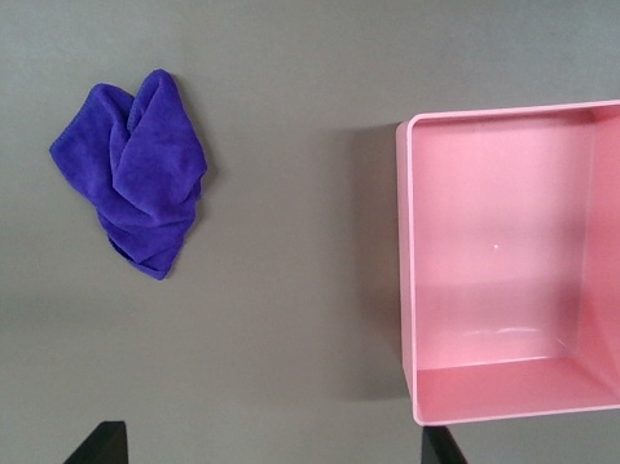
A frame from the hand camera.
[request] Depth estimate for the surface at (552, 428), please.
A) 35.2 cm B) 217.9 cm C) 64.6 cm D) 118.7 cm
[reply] C) 64.6 cm
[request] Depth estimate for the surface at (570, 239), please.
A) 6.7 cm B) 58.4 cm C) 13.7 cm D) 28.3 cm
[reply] B) 58.4 cm
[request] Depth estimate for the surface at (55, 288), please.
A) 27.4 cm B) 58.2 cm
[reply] B) 58.2 cm
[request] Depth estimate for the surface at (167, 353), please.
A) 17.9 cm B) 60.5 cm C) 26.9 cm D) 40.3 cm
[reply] B) 60.5 cm
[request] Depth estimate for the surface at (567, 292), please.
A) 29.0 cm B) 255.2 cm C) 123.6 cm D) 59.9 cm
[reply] D) 59.9 cm
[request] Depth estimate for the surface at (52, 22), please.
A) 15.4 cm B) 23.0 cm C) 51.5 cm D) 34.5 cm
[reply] C) 51.5 cm
